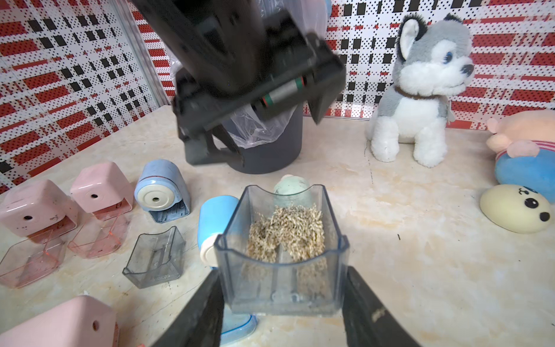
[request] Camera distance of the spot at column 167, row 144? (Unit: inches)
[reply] 21.9 inches
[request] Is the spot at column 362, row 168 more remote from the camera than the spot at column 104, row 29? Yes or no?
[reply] no
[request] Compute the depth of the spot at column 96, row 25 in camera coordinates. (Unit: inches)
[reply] 23.7 inches
